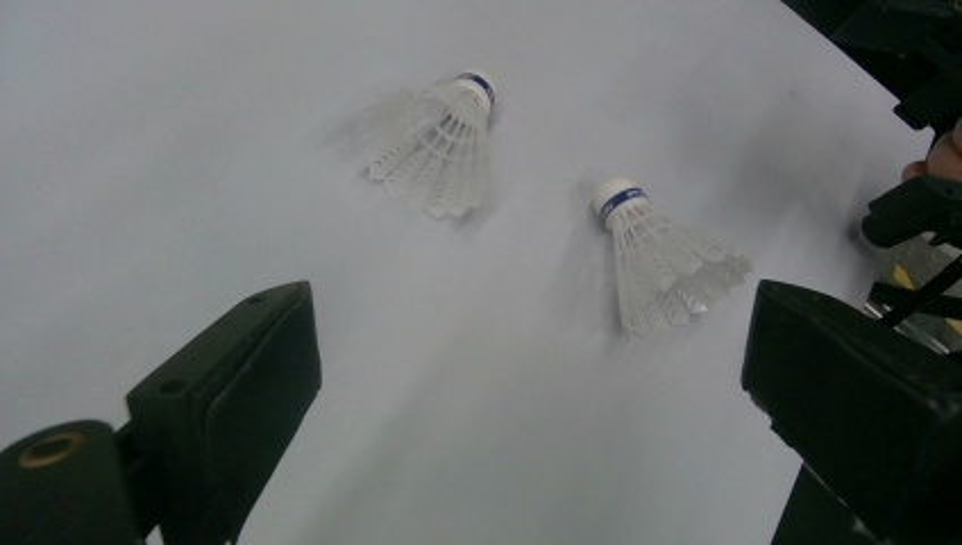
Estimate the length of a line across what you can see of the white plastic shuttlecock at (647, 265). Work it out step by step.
True span ≈ 4.7 cm
Endpoints: (620, 306), (676, 224)
Span in the image = √((676 − 620)² + (306 − 224)²) = 99 px
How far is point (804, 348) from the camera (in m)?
0.075
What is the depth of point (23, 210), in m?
0.196
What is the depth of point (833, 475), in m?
0.070
